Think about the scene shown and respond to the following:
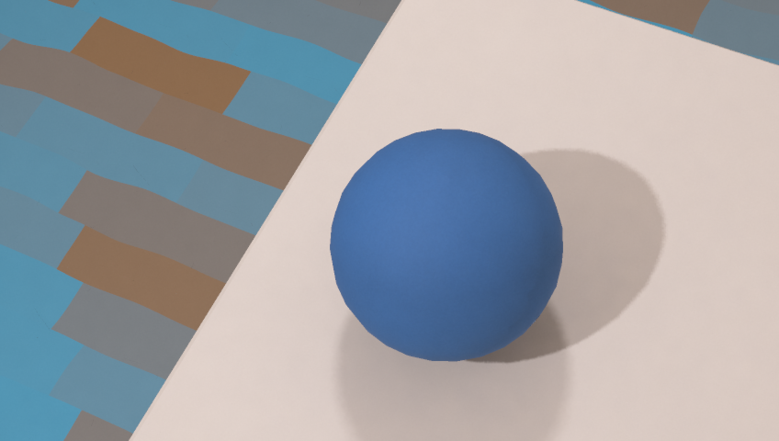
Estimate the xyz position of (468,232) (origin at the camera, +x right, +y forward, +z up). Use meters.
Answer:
(0.021, 0.368, -0.003)

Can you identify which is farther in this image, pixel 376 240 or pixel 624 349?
pixel 624 349

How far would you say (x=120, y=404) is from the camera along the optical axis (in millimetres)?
1311

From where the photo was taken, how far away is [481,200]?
0.371 metres

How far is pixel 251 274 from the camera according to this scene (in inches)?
17.26

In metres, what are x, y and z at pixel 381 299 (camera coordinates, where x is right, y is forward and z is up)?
(-0.002, 0.377, -0.021)

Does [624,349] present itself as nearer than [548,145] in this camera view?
Yes

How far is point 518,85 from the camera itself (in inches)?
18.55

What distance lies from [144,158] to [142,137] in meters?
0.028

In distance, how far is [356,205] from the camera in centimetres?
38.2

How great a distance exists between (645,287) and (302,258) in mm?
107

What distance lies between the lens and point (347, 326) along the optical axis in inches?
16.79

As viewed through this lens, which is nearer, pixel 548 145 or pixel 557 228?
pixel 557 228

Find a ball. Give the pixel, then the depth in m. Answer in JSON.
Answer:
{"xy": [446, 244], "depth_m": 0.367}

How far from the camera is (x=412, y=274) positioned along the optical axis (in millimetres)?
370

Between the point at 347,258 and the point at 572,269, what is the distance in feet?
0.277

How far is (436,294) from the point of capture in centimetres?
37.0

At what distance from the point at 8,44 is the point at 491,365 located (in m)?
1.249
